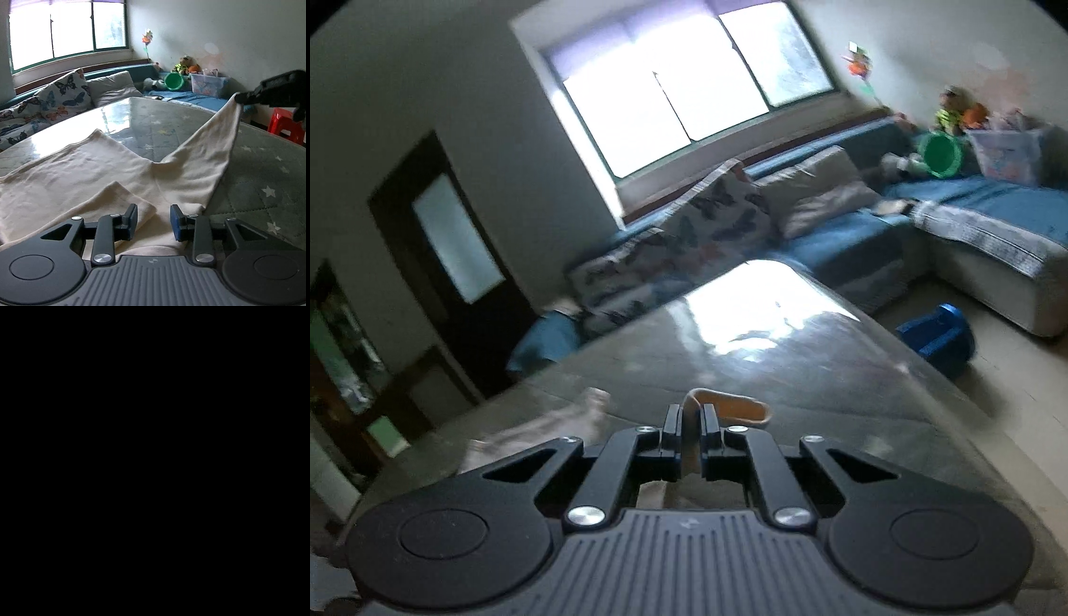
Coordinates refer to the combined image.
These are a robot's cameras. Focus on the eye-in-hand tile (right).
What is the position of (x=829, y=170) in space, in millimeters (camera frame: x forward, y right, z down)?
(1676, 761, -869)

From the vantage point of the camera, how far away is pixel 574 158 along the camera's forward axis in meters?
1.792

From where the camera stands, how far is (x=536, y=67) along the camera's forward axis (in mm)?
1397

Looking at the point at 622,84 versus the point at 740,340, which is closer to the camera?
the point at 740,340

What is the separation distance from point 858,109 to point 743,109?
0.940 m

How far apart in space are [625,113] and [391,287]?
7.254 feet

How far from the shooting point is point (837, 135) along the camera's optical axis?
5.974 feet

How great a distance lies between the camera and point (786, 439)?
265mm

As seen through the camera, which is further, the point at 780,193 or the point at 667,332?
the point at 780,193

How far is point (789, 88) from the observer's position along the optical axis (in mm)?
2247

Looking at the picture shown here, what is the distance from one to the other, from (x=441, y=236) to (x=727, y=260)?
6.358 ft

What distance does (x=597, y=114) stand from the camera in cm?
234.3

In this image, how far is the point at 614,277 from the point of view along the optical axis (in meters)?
1.863

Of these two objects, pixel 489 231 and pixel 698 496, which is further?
pixel 489 231

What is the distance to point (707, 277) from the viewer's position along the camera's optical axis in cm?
178.0

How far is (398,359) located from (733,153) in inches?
117.90

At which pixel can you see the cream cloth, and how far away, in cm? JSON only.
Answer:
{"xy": [727, 407], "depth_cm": 16.7}

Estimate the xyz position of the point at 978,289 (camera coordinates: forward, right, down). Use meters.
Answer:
(1.045, 1.141, -0.162)
